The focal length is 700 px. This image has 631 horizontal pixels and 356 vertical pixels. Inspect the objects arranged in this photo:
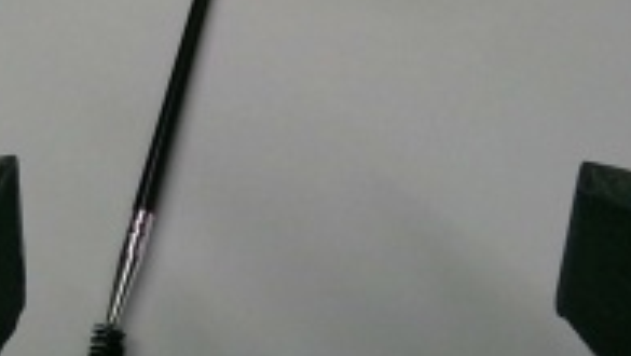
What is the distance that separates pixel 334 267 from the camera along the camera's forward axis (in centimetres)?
16.6

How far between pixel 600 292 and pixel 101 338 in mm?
98

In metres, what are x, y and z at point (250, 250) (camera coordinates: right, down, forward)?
(-0.016, 0.017, 0.167)

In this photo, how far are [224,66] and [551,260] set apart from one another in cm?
10.0

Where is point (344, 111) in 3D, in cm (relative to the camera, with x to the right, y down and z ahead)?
(0.7, -1.8, 19.5)

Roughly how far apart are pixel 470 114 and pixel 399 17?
0.04m

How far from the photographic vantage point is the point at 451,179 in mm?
184

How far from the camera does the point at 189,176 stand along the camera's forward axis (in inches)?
7.01

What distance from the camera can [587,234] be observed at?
9.7 cm

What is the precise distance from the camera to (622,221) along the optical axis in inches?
3.59

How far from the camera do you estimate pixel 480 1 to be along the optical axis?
8.93 inches

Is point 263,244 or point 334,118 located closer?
point 263,244

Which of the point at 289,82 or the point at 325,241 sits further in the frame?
the point at 289,82

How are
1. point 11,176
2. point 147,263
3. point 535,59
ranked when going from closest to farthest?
point 11,176, point 147,263, point 535,59

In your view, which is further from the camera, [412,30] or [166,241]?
[412,30]

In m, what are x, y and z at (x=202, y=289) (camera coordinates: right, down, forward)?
(-0.026, 0.025, 0.160)

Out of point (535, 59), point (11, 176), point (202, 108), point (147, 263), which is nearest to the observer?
point (11, 176)

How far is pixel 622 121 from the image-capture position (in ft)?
0.66

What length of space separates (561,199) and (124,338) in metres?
0.11

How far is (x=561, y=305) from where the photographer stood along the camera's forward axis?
104 millimetres

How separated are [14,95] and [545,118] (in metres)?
0.15

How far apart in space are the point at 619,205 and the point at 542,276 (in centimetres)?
8.2

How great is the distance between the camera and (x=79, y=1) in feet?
0.70
